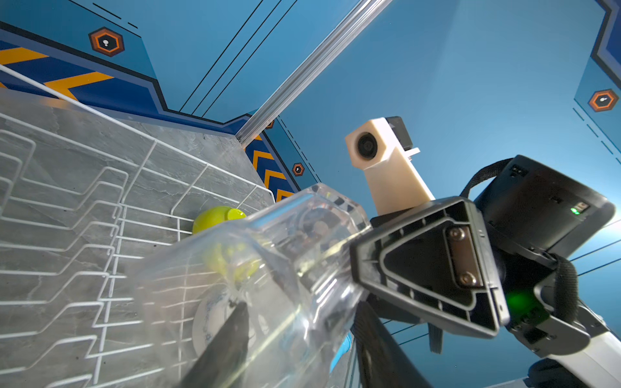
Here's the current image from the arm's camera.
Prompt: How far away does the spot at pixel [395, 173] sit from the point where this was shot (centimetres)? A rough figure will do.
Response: 17 cm

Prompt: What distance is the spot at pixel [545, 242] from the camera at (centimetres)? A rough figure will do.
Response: 15 cm

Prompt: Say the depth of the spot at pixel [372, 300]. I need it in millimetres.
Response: 161 mm

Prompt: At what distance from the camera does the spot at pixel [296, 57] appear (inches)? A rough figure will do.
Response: 26 in

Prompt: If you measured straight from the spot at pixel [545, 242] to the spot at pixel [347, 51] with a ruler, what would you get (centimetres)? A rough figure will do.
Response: 67 cm

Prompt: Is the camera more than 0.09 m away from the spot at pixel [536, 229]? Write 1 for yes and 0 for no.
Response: 1

